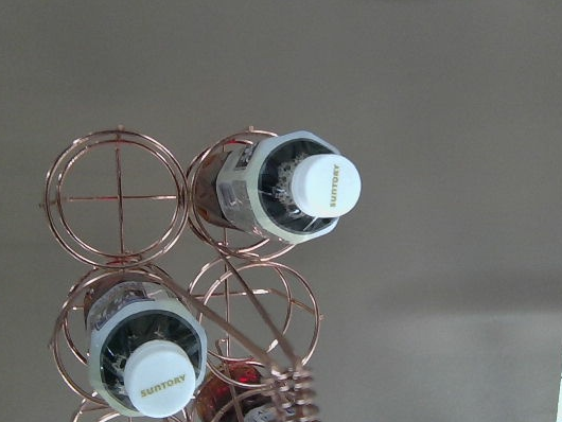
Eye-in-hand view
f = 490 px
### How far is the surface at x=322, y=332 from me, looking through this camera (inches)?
23.4 in.

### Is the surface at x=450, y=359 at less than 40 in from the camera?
Yep.

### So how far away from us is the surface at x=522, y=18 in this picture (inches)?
23.8 in.

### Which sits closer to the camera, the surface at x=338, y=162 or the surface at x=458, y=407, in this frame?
The surface at x=338, y=162.

